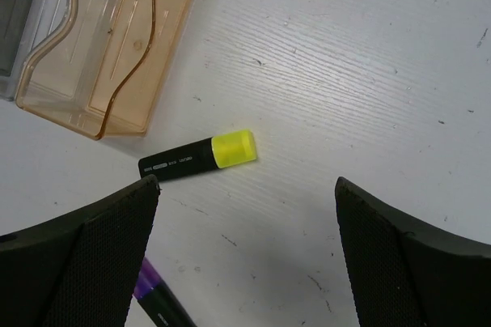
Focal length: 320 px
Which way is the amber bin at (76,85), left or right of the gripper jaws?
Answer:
Left
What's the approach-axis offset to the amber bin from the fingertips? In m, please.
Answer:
About 0.155 meters
